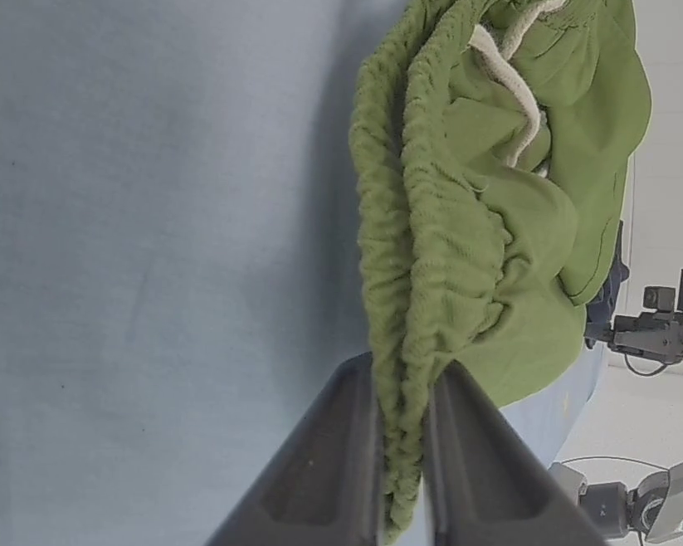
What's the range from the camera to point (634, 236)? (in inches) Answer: Approx. 34.4 inches
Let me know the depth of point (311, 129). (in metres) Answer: Approx. 0.123 metres
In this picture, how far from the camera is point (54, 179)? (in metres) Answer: Approx. 0.074 metres
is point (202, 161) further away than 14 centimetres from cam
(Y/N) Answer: N
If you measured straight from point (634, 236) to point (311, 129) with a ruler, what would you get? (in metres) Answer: Approx. 1.016 metres
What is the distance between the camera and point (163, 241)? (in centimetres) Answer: Approx. 9.5 centimetres
